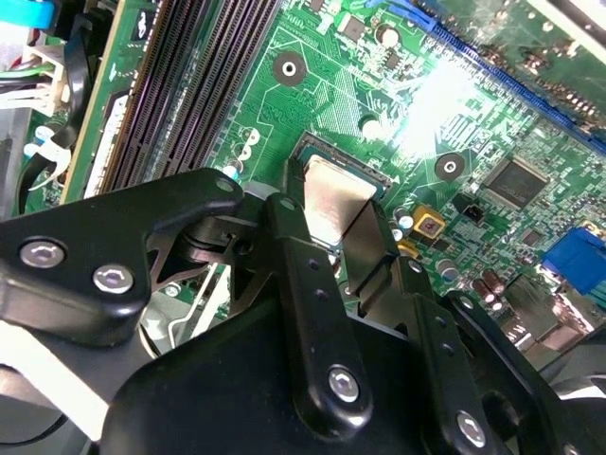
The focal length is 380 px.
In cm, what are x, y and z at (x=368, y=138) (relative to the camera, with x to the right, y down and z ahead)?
(2.7, -3.4, 14.9)

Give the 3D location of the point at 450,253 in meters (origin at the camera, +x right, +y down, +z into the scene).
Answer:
(0.070, 0.013, 0.176)

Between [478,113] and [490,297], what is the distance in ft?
0.278

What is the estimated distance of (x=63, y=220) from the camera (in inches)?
2.85

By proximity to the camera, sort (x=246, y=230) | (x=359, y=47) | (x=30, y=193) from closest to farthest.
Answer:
1. (x=246, y=230)
2. (x=359, y=47)
3. (x=30, y=193)

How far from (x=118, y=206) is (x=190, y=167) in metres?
0.073

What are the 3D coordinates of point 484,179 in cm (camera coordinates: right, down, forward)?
(7.7, -1.9, 15.7)

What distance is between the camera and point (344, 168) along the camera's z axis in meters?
0.151

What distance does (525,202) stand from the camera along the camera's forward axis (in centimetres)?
16.0

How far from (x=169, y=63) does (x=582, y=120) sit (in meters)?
0.139

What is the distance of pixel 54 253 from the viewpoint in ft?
0.213

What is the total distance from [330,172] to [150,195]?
7.7 centimetres

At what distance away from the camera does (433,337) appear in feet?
0.291

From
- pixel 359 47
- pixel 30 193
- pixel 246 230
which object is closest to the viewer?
pixel 246 230

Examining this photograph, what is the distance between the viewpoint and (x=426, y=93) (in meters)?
0.140

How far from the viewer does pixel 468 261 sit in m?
0.178

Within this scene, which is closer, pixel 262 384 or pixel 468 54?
pixel 262 384

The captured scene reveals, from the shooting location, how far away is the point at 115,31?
9.8 centimetres

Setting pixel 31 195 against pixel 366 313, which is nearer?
pixel 366 313

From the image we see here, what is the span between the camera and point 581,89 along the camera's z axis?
0.089 m

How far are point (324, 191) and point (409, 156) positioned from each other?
3.8cm

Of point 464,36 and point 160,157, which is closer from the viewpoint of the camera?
point 464,36

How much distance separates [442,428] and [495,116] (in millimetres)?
121
